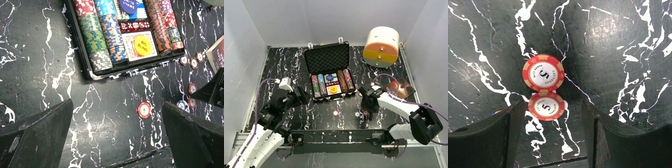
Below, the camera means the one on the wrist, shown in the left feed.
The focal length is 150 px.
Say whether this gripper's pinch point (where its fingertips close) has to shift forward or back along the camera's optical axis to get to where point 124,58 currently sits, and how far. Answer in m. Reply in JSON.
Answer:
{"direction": "forward", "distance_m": 0.162}

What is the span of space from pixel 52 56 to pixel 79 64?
0.05 metres

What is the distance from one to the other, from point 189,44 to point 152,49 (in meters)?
0.20

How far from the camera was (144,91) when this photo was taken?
387mm

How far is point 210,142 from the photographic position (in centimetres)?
6.8

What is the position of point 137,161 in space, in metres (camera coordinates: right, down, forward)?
(0.061, 0.186, 0.356)

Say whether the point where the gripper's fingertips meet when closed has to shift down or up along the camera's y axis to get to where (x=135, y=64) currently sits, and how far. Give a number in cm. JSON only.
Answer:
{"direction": "up", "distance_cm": 6.1}

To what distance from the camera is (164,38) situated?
0.37 metres

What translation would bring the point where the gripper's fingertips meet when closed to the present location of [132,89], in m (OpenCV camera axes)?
(0.045, -0.006, 0.221)

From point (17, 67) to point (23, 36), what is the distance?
57mm

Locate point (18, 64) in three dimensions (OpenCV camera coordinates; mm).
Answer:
(-163, -35, 270)

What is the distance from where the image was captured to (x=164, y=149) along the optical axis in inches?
15.67

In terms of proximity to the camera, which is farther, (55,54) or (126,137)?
(126,137)

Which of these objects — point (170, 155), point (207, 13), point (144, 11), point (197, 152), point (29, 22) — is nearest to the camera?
point (197, 152)

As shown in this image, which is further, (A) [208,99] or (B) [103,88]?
(A) [208,99]

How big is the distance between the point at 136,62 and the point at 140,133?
17.4cm

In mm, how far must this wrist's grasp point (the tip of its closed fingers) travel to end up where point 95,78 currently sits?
149

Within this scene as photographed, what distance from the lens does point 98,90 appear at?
33.1 cm

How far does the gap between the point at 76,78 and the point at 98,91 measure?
0.05m

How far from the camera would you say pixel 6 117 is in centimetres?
25.4

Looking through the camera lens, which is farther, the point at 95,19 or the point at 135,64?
the point at 135,64

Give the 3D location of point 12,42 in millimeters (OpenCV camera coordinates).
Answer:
(-174, -72, 269)

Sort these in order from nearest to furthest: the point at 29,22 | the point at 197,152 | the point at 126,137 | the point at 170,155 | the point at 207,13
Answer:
the point at 197,152 < the point at 29,22 < the point at 126,137 < the point at 170,155 < the point at 207,13

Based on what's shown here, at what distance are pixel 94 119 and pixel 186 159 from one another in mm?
244

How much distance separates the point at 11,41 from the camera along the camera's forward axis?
269mm

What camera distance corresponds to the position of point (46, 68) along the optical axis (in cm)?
28.9

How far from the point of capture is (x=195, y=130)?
3.24 inches
